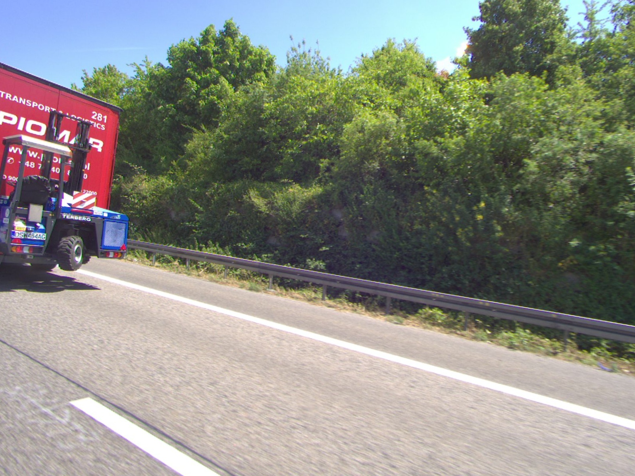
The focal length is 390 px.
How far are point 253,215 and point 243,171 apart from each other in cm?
394

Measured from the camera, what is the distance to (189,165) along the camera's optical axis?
21.4 metres

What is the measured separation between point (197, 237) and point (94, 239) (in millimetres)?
9835

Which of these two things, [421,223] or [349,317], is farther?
[421,223]

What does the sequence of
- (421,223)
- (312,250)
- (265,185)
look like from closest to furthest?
(421,223) → (312,250) → (265,185)

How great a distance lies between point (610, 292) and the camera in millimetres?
9205

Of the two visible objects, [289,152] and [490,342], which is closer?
[490,342]

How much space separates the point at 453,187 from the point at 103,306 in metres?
9.87

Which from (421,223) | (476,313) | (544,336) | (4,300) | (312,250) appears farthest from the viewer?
(312,250)

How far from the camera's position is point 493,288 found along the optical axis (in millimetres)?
10746

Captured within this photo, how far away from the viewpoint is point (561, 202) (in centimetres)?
1051

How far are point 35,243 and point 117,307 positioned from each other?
5.26 ft

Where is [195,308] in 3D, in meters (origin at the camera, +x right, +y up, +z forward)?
(-2.39, -1.34, 7.86)

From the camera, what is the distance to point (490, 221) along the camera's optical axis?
11285 mm

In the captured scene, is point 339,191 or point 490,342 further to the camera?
point 339,191

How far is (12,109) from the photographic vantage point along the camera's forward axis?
7089 mm

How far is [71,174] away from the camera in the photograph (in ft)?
24.3

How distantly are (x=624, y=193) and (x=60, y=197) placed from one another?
12.8 m

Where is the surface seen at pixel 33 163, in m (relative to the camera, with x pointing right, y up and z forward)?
(-5.11, 1.29, 7.42)

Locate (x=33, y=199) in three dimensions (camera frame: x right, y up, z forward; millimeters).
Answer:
(-5096, 657, 7391)

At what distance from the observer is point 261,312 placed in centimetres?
827

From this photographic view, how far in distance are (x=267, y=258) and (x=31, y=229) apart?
9024 mm

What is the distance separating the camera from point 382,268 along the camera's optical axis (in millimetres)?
13067
